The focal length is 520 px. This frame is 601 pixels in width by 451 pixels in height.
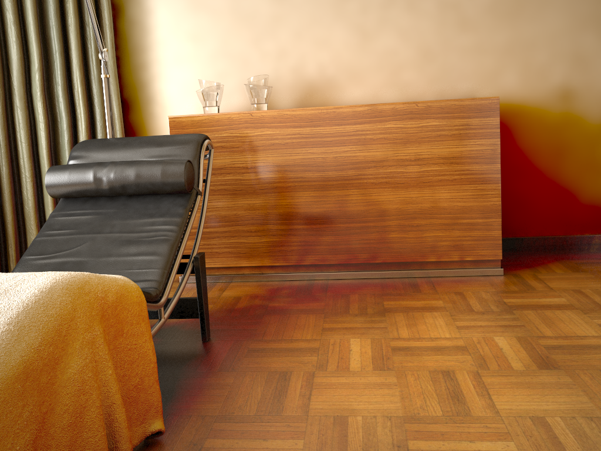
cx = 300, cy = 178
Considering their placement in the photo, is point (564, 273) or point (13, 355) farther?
point (564, 273)

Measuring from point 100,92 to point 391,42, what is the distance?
1.66 metres

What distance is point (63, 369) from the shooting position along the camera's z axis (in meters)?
1.02

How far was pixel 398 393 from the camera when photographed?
1.54 metres

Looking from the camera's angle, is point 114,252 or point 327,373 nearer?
point 327,373

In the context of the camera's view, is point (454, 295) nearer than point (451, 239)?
Yes

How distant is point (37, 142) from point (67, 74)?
0.41 metres

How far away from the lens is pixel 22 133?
8.82ft

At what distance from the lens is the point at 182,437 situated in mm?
1372

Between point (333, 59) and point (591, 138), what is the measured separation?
153 cm

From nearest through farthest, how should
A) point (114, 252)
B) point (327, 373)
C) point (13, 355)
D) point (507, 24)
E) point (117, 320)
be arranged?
point (13, 355)
point (117, 320)
point (327, 373)
point (114, 252)
point (507, 24)

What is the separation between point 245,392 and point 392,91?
1.96 meters

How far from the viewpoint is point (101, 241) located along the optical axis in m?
1.85

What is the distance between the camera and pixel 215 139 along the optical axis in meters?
2.69

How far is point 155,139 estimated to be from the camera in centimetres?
218

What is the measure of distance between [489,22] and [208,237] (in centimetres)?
196

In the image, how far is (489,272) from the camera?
263 centimetres

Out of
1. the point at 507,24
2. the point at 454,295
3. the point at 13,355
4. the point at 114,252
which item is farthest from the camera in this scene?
the point at 507,24

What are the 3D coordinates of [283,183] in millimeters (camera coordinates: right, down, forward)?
(-86, 24, 2678)

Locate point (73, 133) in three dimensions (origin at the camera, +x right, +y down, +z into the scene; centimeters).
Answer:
(-126, -25, 287)

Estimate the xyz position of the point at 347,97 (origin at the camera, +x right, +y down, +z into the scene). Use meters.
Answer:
(0.28, -0.48, 3.03)

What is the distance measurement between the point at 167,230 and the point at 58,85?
54.5 inches

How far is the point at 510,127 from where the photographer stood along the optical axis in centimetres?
296
